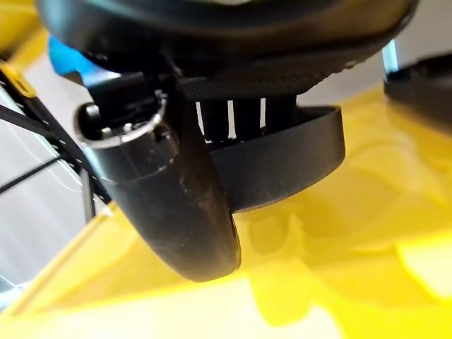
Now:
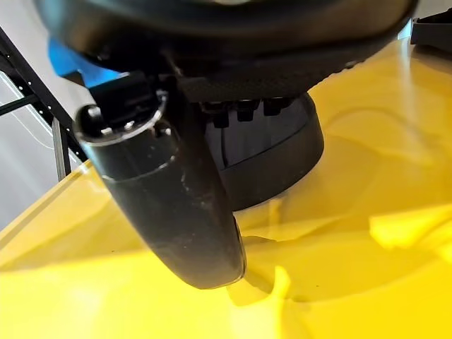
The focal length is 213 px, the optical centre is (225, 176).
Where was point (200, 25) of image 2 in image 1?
on the gripper
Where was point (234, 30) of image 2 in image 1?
on the gripper
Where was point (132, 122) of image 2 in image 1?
on the gripper
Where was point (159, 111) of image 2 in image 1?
on the gripper
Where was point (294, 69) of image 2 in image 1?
on the gripper
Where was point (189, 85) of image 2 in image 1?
on the gripper
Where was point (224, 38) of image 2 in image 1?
on the gripper
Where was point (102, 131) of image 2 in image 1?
on the gripper
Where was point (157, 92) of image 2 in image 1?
on the gripper
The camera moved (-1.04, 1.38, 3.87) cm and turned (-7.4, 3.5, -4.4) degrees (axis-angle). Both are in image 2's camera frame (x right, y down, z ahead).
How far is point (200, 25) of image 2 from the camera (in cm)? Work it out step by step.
Match in image 1: it moves with the camera, so can't triangulate
Estimated depth ≈ 4.5 cm
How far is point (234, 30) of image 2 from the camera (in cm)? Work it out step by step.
Match in image 1: it moves with the camera, so can't triangulate
Estimated depth ≈ 4.6 cm
